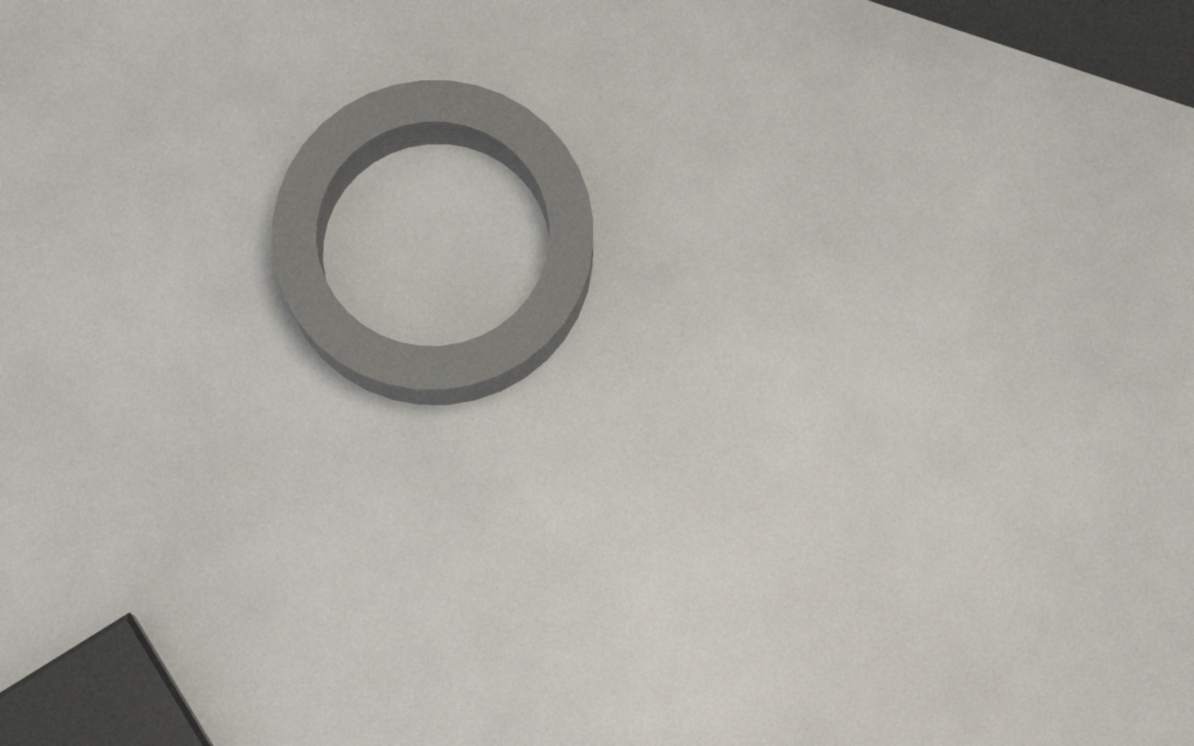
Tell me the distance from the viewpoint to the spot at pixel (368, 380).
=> 32.5 inches.
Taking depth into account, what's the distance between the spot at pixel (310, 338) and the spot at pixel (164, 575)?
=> 3.6 inches.
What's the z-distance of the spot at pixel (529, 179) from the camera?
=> 33.4 inches.
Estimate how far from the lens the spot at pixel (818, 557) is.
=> 32.8 inches.
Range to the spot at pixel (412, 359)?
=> 32.4 inches.
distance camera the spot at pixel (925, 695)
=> 32.4 inches.
